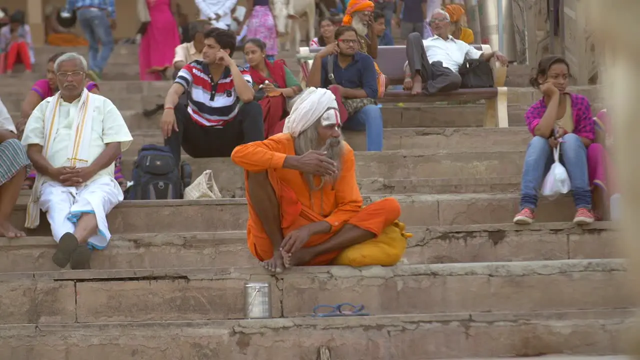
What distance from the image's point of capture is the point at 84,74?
45.2 ft

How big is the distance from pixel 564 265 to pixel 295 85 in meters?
6.27

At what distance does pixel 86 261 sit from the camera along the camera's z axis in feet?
38.2

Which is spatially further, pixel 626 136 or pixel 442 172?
pixel 442 172

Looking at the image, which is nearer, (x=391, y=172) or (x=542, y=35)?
(x=391, y=172)

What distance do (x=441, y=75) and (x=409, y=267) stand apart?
8.56 metres

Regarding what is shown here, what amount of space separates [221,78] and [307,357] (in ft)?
20.0

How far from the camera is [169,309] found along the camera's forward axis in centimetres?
1070

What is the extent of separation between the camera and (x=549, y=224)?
12.3 metres

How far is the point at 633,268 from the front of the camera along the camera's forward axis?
12.5 feet

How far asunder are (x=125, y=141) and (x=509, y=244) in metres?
2.82

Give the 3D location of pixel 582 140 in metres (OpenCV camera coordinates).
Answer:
(1.71, -0.25, 13.45)

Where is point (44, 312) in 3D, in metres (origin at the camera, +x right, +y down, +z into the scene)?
(-1.42, 0.68, 10.66)

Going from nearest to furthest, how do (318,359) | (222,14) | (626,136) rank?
(626,136) < (318,359) < (222,14)

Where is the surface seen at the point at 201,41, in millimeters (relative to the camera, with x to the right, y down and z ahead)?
(-1155, -1349, 20156)

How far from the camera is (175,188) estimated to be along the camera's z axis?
1400cm

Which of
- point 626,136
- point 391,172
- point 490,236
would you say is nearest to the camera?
point 626,136

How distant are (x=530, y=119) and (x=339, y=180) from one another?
3.01 meters

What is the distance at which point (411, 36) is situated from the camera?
19.2 meters

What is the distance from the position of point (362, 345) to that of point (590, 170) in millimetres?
3891

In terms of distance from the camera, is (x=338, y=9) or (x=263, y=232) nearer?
(x=263, y=232)

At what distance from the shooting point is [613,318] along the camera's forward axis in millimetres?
10078

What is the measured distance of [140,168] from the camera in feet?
45.8
